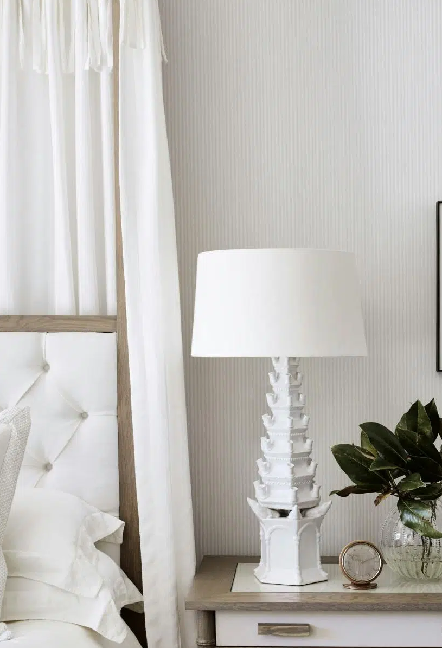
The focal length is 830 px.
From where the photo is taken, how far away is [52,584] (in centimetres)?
188

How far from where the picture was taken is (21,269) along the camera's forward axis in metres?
2.43

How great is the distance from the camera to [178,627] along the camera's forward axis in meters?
2.09

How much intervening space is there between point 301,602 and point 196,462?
0.68 m

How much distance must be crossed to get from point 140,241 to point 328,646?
113cm

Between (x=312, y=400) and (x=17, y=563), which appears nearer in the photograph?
(x=17, y=563)

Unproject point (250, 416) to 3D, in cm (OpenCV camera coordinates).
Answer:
(9, 28, 245)

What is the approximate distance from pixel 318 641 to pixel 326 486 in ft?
1.96

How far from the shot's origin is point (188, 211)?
250cm

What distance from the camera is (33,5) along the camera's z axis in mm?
2407

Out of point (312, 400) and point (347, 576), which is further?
point (312, 400)

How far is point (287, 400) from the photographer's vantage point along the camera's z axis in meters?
2.08

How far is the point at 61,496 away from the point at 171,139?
1090 mm

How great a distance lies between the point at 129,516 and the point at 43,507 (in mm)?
281

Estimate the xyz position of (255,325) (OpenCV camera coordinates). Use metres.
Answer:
(0.08, 0.00, 1.95)

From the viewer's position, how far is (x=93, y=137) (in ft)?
8.02

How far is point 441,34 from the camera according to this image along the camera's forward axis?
2.47 meters

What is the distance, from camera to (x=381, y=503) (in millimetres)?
2423

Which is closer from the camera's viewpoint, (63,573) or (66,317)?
(63,573)

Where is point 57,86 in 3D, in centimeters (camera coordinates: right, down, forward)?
(-45, -65, 241)

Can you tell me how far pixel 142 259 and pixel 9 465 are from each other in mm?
650
